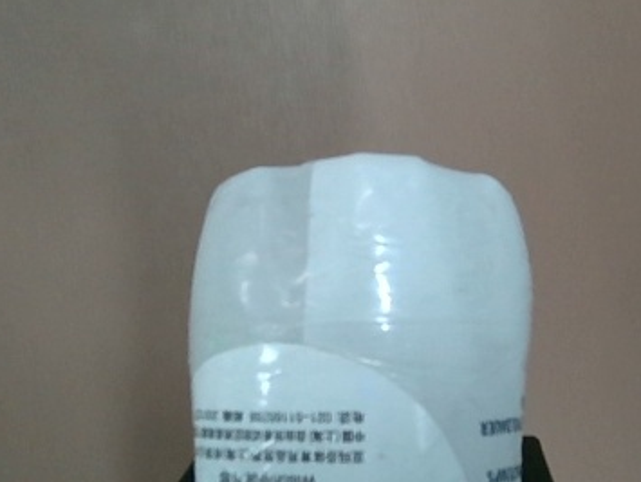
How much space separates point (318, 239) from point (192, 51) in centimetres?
16.9

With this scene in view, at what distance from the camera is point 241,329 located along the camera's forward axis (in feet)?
0.408

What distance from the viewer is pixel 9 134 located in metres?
0.268

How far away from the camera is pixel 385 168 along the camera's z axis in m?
0.128

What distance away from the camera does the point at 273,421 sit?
11.9 centimetres

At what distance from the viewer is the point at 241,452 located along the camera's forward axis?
12.0 cm

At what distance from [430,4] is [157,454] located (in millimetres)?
204

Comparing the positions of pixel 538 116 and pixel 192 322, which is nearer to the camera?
pixel 192 322

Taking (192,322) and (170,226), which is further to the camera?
(170,226)

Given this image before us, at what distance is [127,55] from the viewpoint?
26.9 cm

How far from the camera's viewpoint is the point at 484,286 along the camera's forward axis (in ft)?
0.407

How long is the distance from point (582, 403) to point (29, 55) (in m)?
0.255

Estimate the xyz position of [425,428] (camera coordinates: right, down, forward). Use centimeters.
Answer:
(1.7, 3.1, 11.5)

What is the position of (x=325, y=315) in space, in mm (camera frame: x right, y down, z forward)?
(1, 13, 121)

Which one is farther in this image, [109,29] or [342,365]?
[109,29]

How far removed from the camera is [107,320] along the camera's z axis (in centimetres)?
27.3

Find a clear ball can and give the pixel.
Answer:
(358,313)
